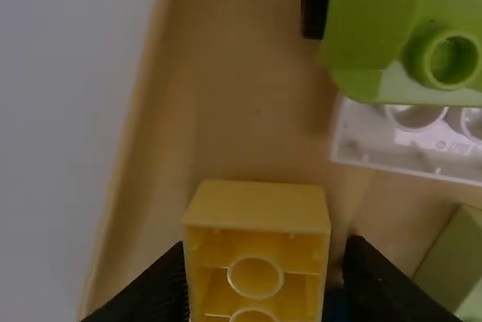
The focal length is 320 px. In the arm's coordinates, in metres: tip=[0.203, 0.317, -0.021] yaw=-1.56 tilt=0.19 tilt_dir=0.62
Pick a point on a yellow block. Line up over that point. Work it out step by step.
Yellow block: pixel (255, 248)
Going straight down, the gripper lands at: (270, 256)
Gap right in the picture: about -0.002 m
Gap up in the picture: about 0.016 m
Picture right, in the arm's axes = (cos(yaw), sin(yaw)) = (cos(-1.56), sin(-1.56)) = (0.011, -1.000)
Picture up, in the arm's axes = (-sin(yaw), cos(yaw)) = (1.000, 0.011)
Move = gap right * picture right + gap up * picture up = -0.002 * (0.011, -1.000) + 0.016 * (1.000, 0.011) = (0.016, 0.002) m
New position = tip + move = (0.203, 0.317) + (0.016, 0.002) = (0.219, 0.319) m
Distance to move = sqrt(0.016^2 + 0.002^2) = 0.016 m
Lined up to begin with (within 0.02 m)? 0.016 < 0.02, so yes
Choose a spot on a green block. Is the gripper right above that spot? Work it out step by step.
Green block: pixel (394, 12)
Going straight down, the gripper lands at: (270, 256)
Gap right in the picture: about 0.023 m
Gap up in the picture: about 0.066 m
Picture right, in the arm's axes = (cos(yaw), sin(yaw)) = (cos(-1.56), sin(-1.56)) = (0.011, -1.000)
Picture up, in the arm's axes = (-sin(yaw), cos(yaw)) = (1.000, 0.011)
Move = gap right * picture right + gap up * picture up = 0.023 * (0.011, -1.000) + 0.066 * (1.000, 0.011) = (0.066, -0.022) m
New position = tip + move = (0.203, 0.317) + (0.066, -0.022) = (0.269, 0.295) m
Distance to move = sqrt(0.066^2 + (-0.022)^2) = 0.070 m
Lined up (within 0.02 m)? 0.070 >= 0.02, so no
